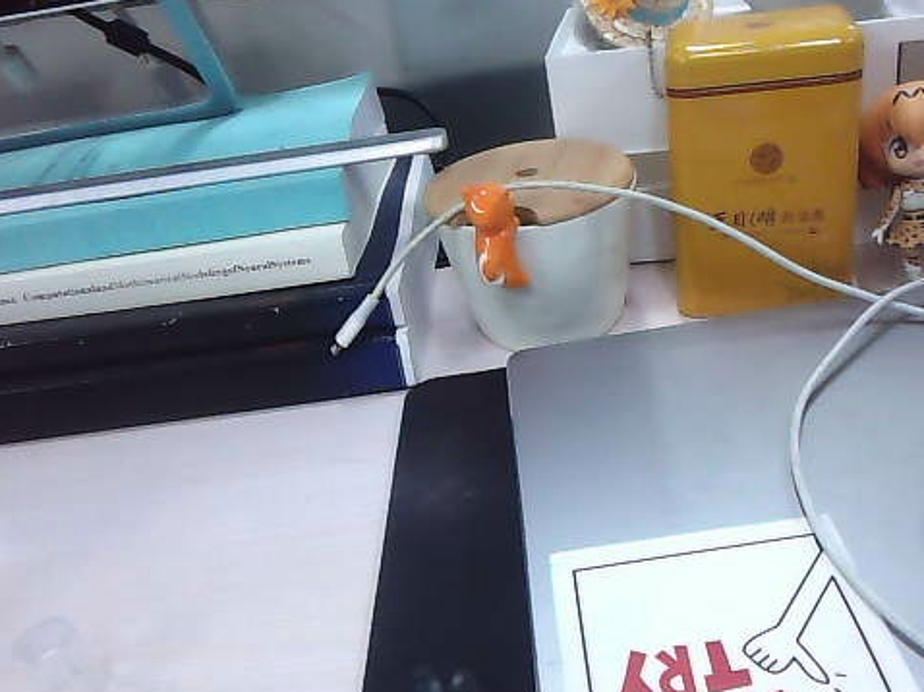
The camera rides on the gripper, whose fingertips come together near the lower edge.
- Which way should I jog the tool to line it up with the lid at (x=64, y=665), left or right?
- Left, judging by the image.
- fingertips to the lid at (x=64, y=665), forward component along the gripper's pointing direction only in centimeters?
- Approximately 14.0 centimeters.
